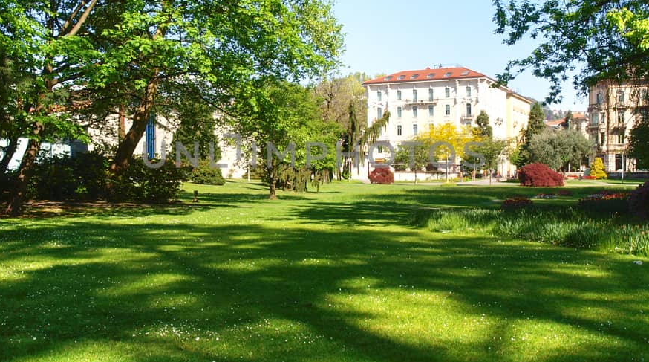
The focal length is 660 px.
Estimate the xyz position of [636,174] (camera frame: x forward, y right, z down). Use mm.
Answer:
(77639, 36419, -853)

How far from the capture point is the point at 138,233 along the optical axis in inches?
624

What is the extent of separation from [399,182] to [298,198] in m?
28.3

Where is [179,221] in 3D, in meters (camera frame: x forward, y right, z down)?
(19.15, -4.25, 1.18)

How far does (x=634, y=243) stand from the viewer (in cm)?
1285

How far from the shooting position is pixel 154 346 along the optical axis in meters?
5.98

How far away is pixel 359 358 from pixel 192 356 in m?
1.43

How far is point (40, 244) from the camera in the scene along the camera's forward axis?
13.5 metres

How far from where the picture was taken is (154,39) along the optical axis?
1785 cm

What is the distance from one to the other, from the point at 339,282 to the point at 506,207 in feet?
48.1

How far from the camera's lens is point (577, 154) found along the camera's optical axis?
74682 millimetres

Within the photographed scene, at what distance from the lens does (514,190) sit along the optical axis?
4171 centimetres

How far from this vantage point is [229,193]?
37310 millimetres

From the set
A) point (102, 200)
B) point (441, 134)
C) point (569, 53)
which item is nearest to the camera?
point (569, 53)

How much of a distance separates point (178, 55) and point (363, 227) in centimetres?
707

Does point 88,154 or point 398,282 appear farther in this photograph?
point 88,154

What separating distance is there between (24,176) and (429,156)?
54554 millimetres

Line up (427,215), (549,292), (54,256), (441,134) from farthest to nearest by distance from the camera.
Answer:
(441,134)
(427,215)
(54,256)
(549,292)

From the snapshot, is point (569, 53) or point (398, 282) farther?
point (569, 53)

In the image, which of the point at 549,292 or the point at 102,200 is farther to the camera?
the point at 102,200

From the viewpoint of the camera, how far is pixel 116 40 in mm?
20016

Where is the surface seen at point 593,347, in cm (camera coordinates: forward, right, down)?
(607, 243, 150)

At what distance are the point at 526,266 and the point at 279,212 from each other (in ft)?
45.2
